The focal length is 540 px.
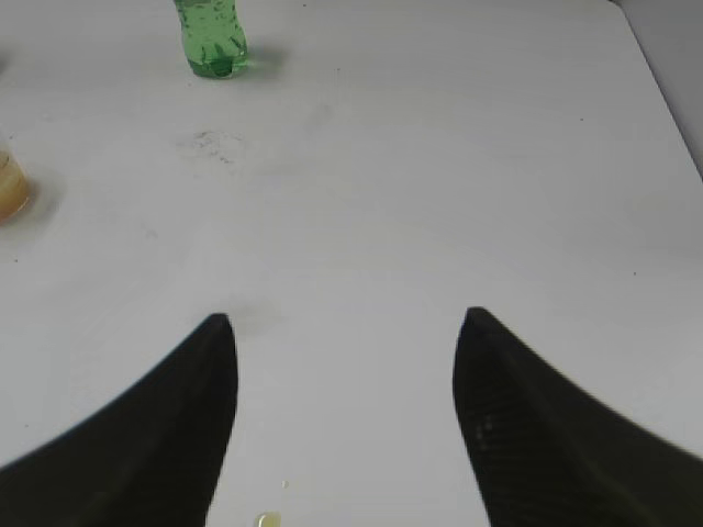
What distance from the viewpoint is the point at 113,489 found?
6.1 centimetres

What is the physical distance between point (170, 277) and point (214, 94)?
0.212 m

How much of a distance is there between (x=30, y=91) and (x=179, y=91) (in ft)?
0.469

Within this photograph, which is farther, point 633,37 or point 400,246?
point 633,37

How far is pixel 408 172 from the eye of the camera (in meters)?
0.459

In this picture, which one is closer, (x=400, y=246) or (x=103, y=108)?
(x=400, y=246)

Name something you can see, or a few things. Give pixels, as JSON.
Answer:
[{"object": "small yellowish drop", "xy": [265, 518]}]

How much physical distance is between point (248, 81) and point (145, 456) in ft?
1.669

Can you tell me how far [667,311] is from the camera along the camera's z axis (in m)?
0.378

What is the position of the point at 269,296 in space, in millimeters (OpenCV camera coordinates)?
(-60, 38, 383)

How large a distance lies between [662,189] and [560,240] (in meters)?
0.109

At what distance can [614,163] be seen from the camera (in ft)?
1.529

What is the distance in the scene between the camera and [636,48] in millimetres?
567

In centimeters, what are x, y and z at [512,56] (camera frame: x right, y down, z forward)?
(16.4, -19.4, 56.1)

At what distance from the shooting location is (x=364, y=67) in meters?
0.550

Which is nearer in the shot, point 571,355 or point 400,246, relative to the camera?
point 571,355

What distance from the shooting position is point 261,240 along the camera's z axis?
1.358 ft

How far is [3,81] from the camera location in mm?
533
